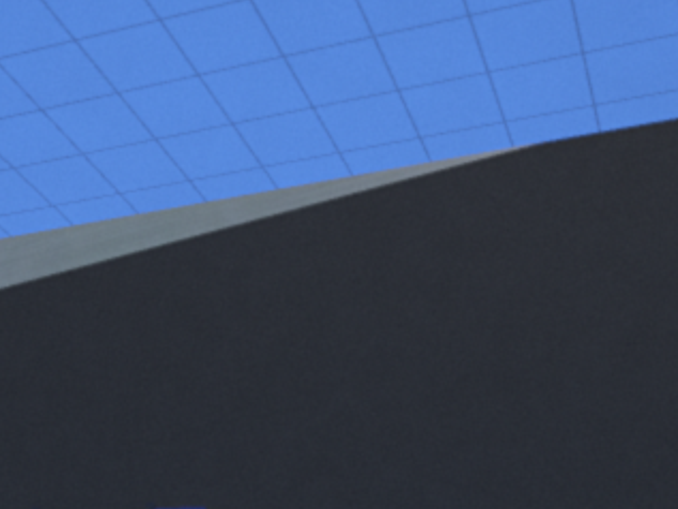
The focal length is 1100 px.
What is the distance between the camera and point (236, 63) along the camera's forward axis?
19.4cm

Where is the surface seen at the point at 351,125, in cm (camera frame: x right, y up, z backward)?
(0.2, 2.5, -21.2)

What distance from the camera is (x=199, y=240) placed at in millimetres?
1826

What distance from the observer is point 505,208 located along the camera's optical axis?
174.6 centimetres

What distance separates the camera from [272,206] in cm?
23.9

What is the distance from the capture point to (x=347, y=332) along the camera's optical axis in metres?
2.160

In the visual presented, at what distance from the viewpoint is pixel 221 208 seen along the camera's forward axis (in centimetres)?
23.9

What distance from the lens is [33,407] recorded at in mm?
2526

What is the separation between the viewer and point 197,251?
6.099 ft

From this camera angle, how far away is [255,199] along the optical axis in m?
0.236

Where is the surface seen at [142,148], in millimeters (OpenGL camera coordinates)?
(-39, 21, -217)
